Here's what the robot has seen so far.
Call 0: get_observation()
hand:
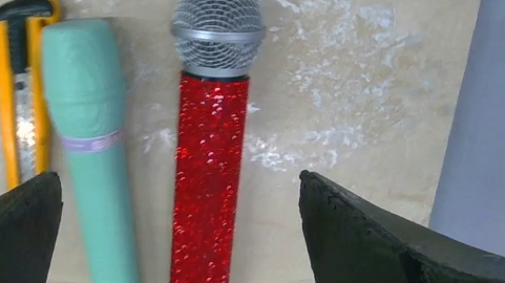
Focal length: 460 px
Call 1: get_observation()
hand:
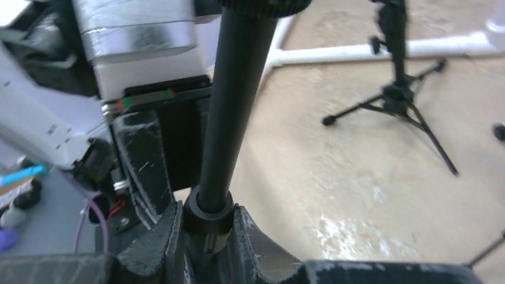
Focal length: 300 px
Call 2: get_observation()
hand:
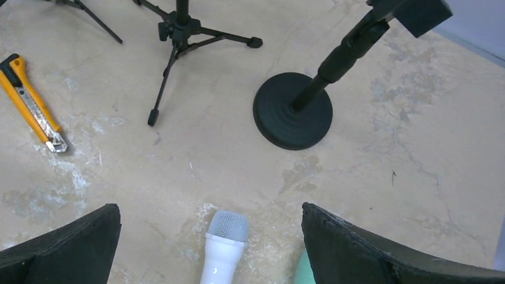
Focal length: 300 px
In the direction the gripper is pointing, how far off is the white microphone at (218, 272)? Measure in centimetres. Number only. 5.3
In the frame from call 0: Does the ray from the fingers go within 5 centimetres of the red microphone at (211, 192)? no
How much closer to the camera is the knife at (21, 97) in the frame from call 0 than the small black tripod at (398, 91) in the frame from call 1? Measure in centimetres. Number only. 11.3
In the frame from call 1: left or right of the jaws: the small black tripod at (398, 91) right
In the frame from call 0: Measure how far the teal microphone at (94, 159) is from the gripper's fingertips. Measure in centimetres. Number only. 11.9
